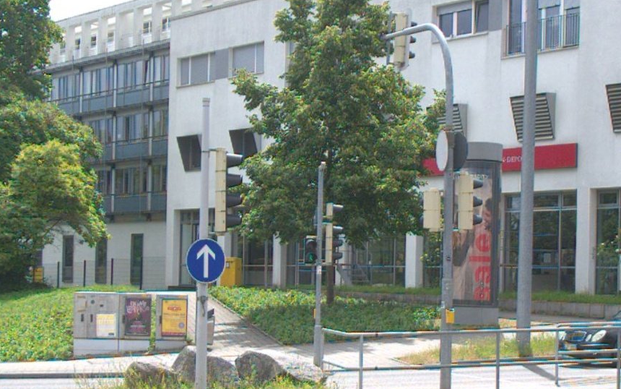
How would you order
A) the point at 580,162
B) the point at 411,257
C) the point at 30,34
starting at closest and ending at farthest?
the point at 580,162
the point at 411,257
the point at 30,34

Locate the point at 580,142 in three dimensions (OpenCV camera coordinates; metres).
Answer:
(8.94, -1.64, 38.92)

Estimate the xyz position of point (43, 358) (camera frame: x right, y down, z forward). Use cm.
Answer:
(-665, 391, 2881)

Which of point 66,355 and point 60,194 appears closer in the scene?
point 66,355

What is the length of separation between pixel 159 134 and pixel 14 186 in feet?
59.2

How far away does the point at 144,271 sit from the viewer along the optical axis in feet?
224

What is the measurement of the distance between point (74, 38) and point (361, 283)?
39.2 metres

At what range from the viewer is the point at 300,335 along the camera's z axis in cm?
2985

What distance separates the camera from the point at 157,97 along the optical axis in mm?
68175

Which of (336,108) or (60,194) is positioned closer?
(336,108)

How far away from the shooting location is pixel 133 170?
69.9 meters

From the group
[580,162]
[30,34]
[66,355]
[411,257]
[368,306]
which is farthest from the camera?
[30,34]

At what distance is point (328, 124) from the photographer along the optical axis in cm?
3359

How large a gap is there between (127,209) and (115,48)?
31.0 feet

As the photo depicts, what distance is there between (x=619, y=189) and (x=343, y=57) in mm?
10835

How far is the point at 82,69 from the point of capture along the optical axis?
73.4 meters

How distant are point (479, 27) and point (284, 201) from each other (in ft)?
45.1

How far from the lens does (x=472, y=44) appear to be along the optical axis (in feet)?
140

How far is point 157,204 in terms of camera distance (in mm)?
67854

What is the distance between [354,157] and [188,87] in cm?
2342

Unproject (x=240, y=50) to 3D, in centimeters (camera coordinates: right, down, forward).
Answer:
(-310, -605, 5212)

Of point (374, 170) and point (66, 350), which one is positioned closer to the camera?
point (66, 350)

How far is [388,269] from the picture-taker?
47535mm
